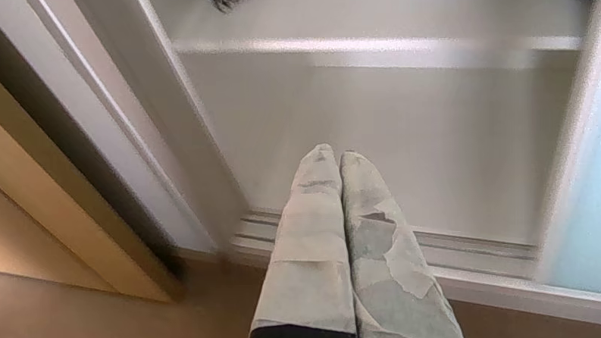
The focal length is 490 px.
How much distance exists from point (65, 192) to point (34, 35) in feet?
0.803

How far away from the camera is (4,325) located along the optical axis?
1.155 meters

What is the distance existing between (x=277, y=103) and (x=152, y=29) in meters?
0.416

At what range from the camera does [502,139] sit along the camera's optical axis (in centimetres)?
106.3

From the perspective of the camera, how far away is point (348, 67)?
1325 mm

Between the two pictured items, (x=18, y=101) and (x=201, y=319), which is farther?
(x=201, y=319)

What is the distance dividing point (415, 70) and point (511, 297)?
630mm

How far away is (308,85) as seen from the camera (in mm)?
1257

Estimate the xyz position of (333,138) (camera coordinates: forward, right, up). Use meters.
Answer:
(1.155, 0.078, 0.073)

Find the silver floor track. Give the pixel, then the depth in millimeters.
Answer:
(471,250), 924 millimeters

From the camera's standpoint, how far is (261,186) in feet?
3.507

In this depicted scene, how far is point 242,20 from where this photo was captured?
2.541 feet

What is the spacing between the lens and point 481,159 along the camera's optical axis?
1.045 meters

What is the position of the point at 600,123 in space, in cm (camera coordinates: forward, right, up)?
(53.1, 32.5, 5.0)

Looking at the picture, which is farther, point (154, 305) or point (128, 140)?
point (154, 305)

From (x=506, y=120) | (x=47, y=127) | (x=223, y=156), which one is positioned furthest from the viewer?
(x=506, y=120)

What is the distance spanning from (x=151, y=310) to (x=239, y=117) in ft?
1.595

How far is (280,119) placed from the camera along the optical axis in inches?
44.06
